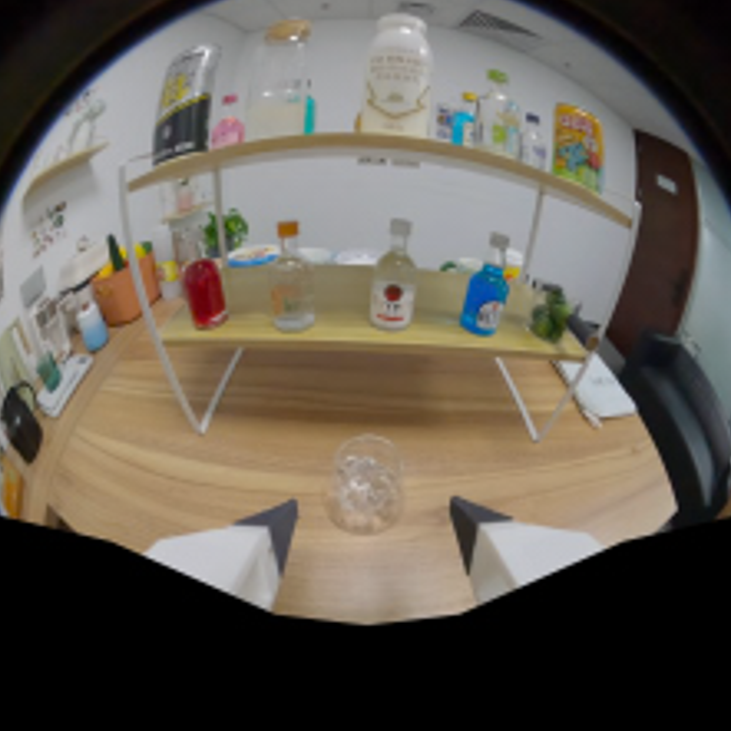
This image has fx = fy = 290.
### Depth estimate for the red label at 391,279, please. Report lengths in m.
0.232 m

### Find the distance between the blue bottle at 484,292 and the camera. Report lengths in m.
0.242 m

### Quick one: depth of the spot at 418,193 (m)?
1.706 m

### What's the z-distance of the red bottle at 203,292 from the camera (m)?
0.234 m

